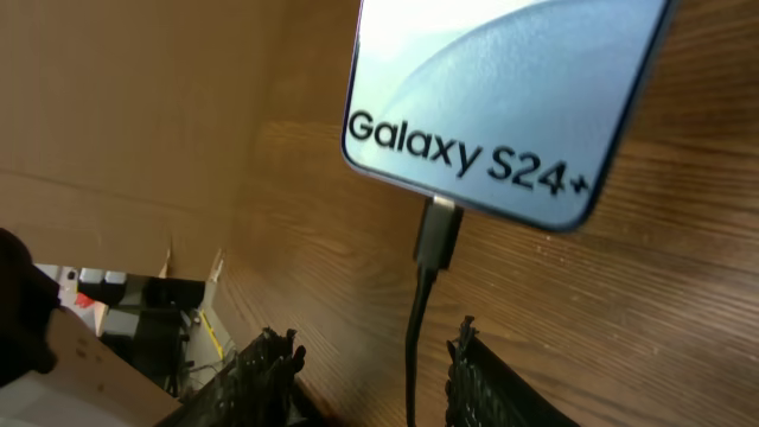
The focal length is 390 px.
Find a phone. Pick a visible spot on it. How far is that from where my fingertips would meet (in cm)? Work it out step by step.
Where the fingertips would meet: pixel (375, 353), depth ≈ 9.5 cm
Phone: pixel (496, 82), depth ≈ 9.8 cm
Forward = object depth - fingertip depth = 9.8 - 9.5 = 0.3 cm
Right of the fingertips ≈ 3.1 cm
Down from the fingertips ≈ -6.8 cm
Straight-line distance = √(forward² + right² + down²) = √(0.3² + 3.1² + (-6.8)²) = 7.5 cm
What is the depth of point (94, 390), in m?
0.22
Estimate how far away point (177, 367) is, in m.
3.10
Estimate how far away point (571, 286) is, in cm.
28.1
